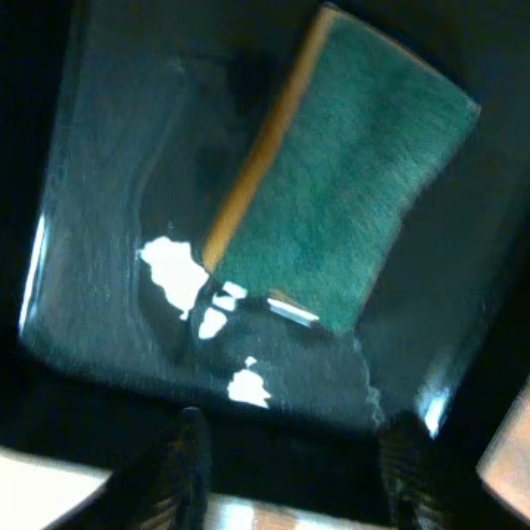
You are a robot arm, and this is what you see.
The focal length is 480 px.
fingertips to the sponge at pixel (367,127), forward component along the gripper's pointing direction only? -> ~7.7 cm
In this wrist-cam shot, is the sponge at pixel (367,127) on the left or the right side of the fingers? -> right
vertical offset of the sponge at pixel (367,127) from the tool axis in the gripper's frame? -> 4.6 cm up
